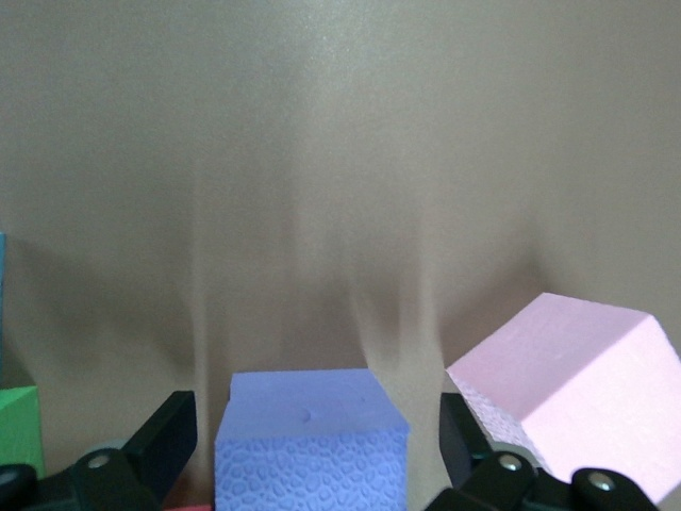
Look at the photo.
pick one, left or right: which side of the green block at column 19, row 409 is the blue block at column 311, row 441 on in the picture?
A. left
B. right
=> B. right
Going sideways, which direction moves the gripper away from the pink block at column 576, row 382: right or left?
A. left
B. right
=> A. left
